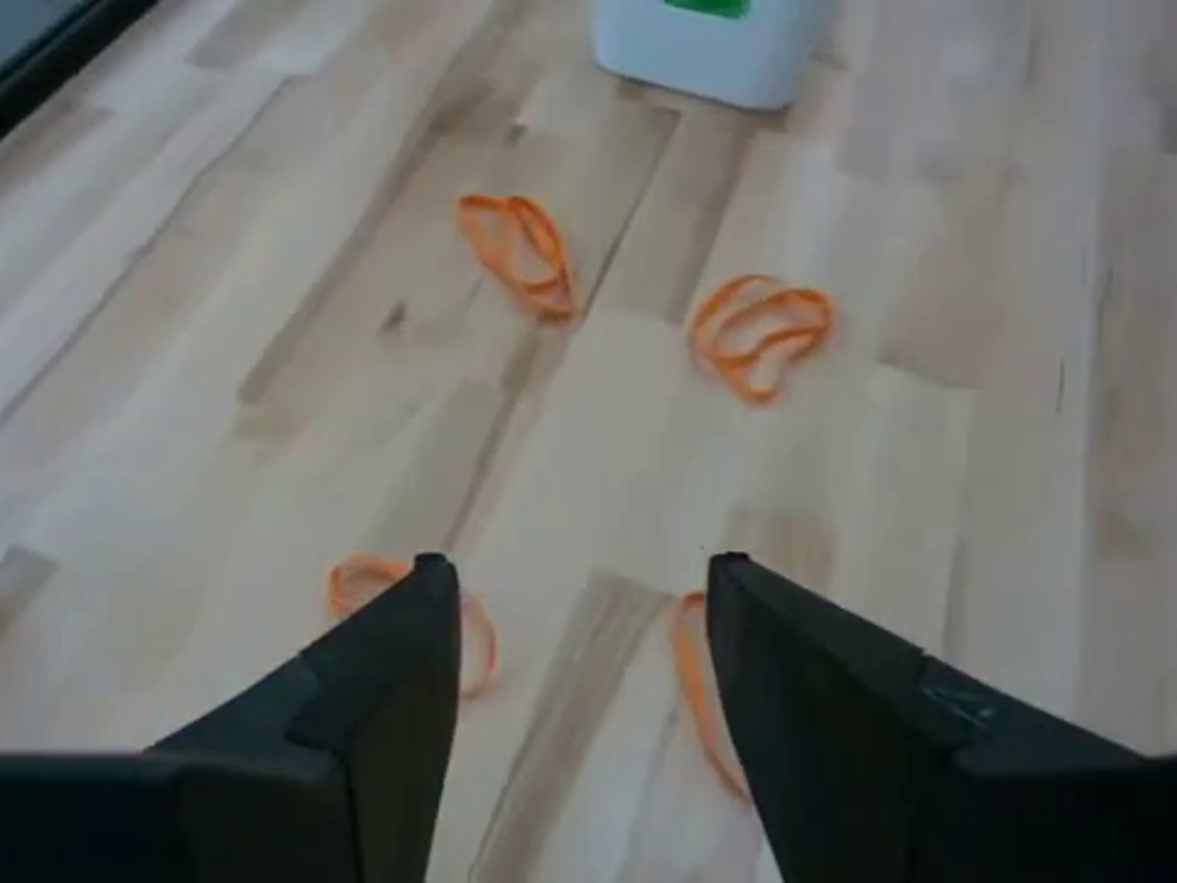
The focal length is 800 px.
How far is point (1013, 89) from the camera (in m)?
0.460
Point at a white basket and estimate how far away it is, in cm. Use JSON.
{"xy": [722, 50], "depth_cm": 43.1}
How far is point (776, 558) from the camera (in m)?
0.311
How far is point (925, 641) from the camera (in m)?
0.292
